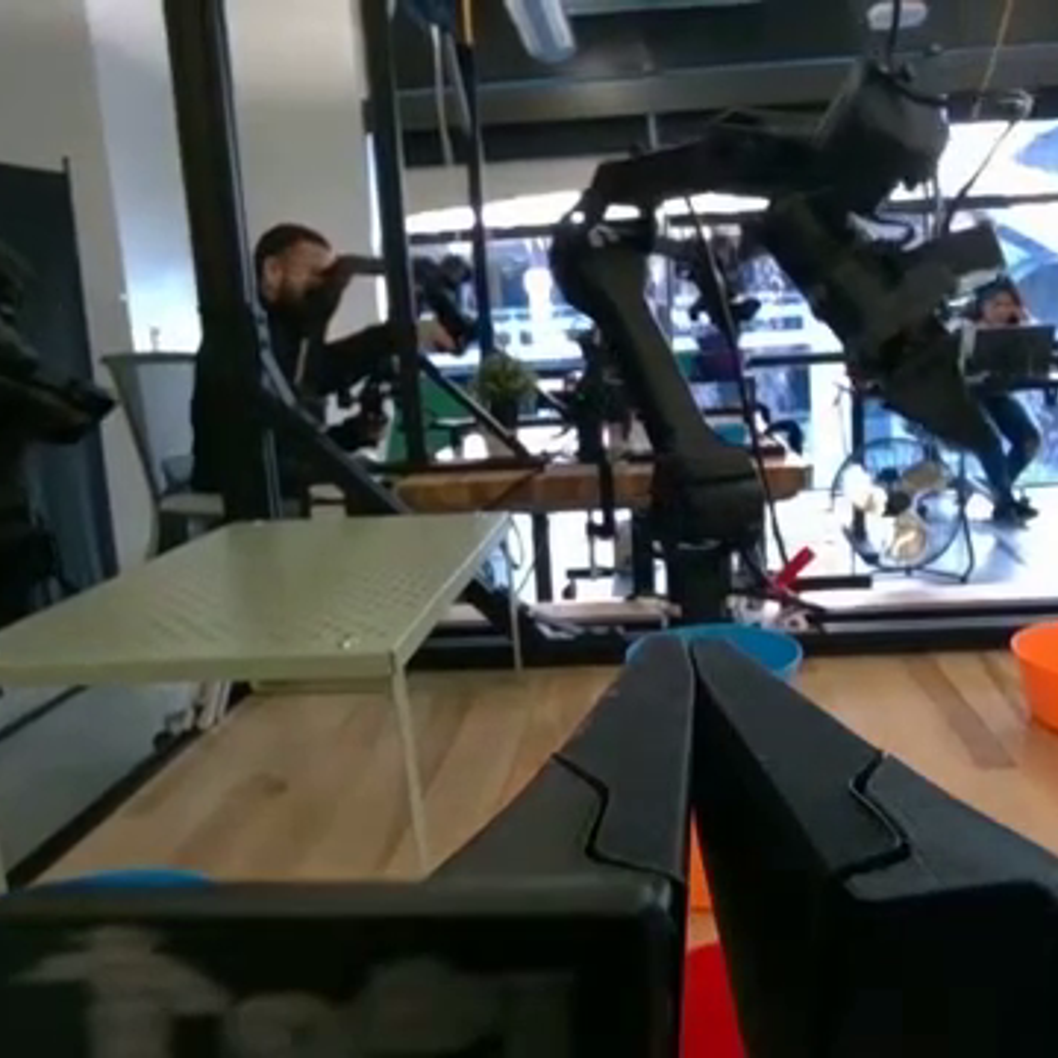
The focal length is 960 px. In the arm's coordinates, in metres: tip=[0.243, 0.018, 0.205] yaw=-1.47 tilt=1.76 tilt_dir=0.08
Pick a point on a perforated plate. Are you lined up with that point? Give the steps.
Perforated plate: at (289, 601)
Where the gripper would land if lowered straight down: below the picture
Gap right in the picture ≈ -0.189 m
Gap up in the picture ≈ 0.383 m
Picture right, in the arm's axes = (cos(yaw), sin(yaw)) = (cos(-1.47), sin(-1.47)) = (0.101, -0.995)
Picture up, in the arm's axes = (-sin(yaw), cos(yaw)) = (0.995, 0.101)
Move = gap right × picture right + gap up × picture up = -0.189 × (0.101, -0.995) + 0.383 × (0.995, 0.101) = (0.362, 0.227) m
New position = tip + move = (0.243, 0.018) + (0.362, 0.227) = (0.605, 0.245) m
Distance to move = √(0.362² + 0.227²) = 0.427 m
Lined up (within 0.02 m)? 0.427 ≥ 0.02, so no
